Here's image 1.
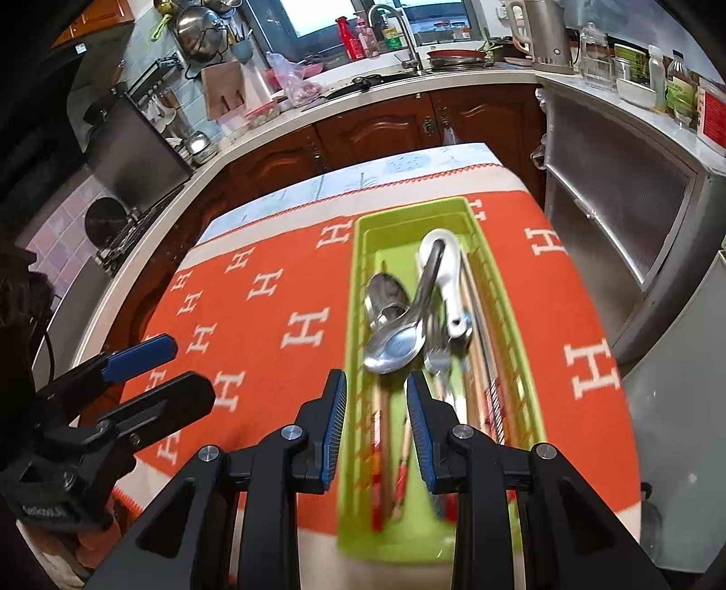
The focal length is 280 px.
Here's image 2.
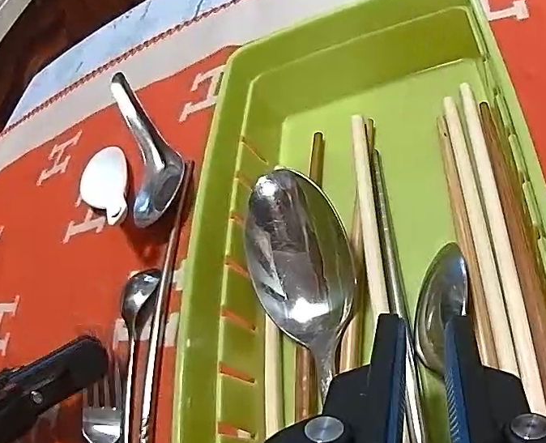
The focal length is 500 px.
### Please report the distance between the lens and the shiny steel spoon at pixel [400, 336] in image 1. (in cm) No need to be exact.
approx. 21 cm

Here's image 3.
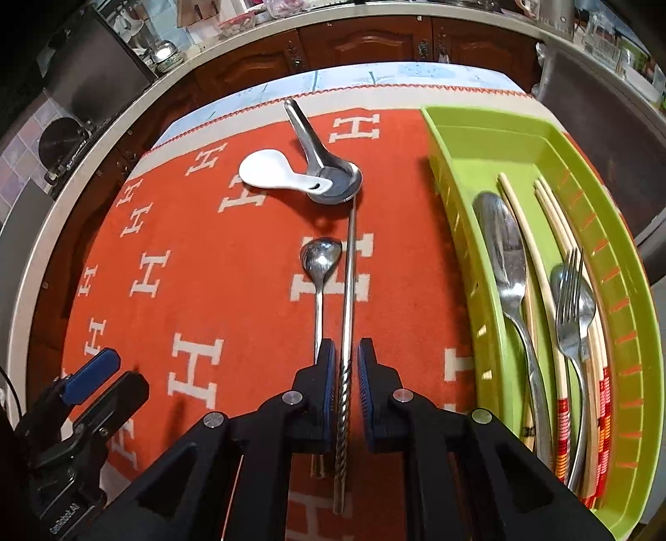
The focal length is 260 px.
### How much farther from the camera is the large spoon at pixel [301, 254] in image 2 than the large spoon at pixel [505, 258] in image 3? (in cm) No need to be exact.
6 cm

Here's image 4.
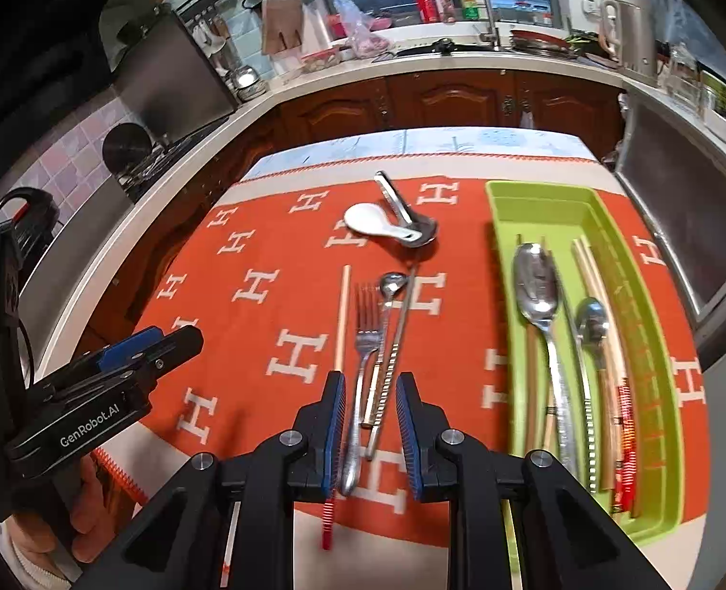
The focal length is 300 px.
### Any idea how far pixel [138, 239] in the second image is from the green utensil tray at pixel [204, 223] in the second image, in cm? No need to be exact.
approx. 11 cm

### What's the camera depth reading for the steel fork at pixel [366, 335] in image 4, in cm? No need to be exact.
approx. 23 cm

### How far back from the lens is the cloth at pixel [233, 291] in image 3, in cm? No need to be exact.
approx. 16 cm

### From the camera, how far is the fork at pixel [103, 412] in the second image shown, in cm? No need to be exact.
approx. 22 cm

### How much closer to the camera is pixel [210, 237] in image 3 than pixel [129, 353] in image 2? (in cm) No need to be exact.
5 cm

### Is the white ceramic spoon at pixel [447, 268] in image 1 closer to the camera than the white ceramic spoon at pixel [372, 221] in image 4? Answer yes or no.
yes

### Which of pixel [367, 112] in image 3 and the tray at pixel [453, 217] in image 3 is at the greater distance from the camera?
pixel [367, 112] in image 3

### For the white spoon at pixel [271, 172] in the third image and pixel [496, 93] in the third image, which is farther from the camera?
pixel [496, 93] in the third image

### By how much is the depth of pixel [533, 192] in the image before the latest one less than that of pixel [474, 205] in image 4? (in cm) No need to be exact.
15 cm

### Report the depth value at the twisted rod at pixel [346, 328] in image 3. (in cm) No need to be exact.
approx. 13 cm

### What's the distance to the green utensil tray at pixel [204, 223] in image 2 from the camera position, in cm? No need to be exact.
approx. 18 cm

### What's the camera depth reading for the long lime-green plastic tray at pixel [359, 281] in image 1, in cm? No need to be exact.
approx. 24 cm

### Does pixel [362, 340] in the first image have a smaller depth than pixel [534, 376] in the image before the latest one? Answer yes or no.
no

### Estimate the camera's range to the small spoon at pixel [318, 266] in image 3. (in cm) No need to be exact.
approx. 15 cm

